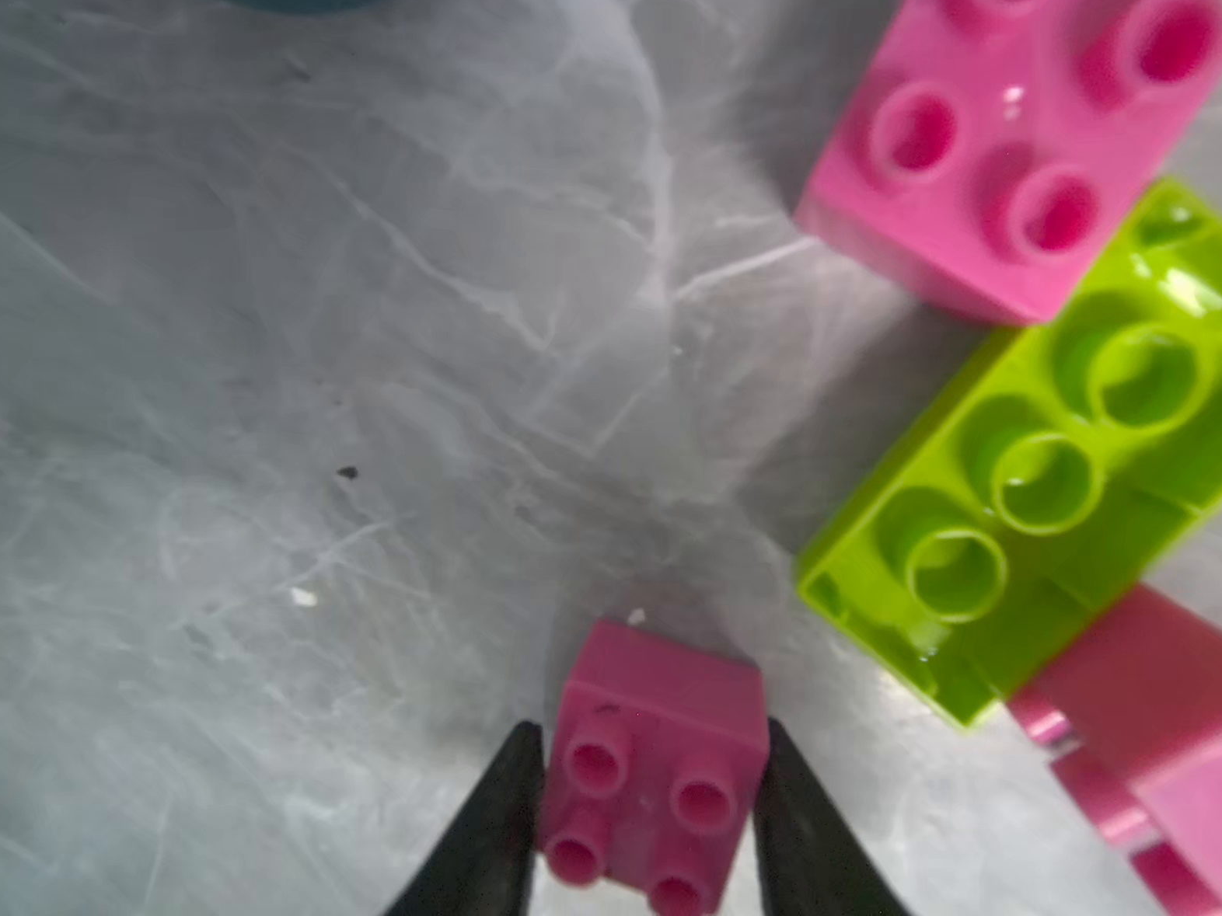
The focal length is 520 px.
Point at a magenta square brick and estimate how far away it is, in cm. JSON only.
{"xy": [1216, 771], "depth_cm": 5.5}
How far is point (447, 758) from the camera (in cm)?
10.9
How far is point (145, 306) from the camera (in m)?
0.101
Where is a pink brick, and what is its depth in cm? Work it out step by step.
Pixel: (1029, 98)
Opposite edges: (884, 38), (1143, 186)
Apparent size = √((1143 - 884)² + (186 - 38)²) = 298 px
Physical size ≈ 3.2 cm
Depth = focal length × physical size / apparent size = 520 × 3.2 / 298 = 5.6 cm
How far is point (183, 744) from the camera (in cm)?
12.1
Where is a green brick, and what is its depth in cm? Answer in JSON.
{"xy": [1107, 419], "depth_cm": 6.6}
